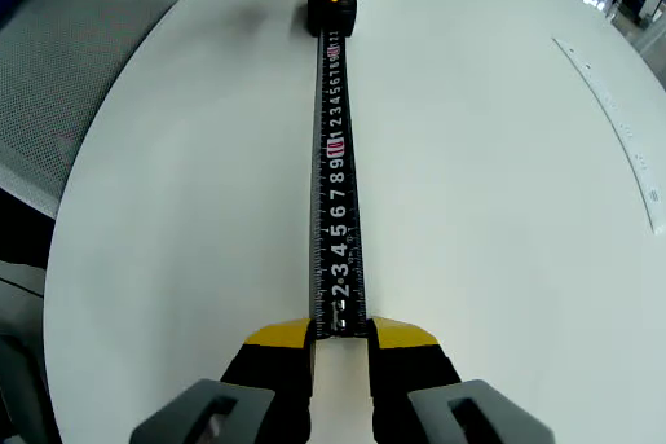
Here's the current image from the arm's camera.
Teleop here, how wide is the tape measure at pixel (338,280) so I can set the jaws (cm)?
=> I'd put it at 2.3 cm.
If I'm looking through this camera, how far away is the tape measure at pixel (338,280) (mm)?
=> I'd say 119 mm.
